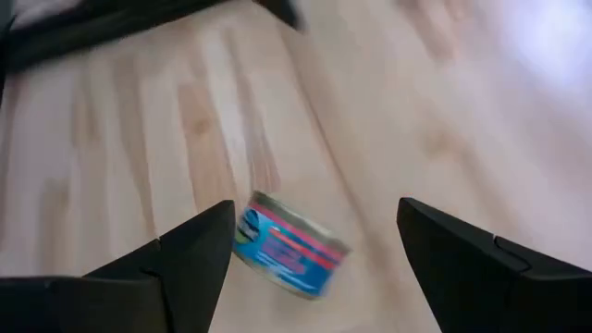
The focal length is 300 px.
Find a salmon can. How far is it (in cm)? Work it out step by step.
Pixel: (284, 245)
Edges: (268, 277), (304, 217)
Apparent span = sqrt((304 - 268)**2 + (277 - 217)**2) = 70 px
Physical span ~ 4.3 cm
Depth = focal length * physical span / apparent span = 300 * 4.3 / 70 = 18.4 cm
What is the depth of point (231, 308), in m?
0.252
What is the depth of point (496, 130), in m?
0.273
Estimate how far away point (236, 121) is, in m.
0.321
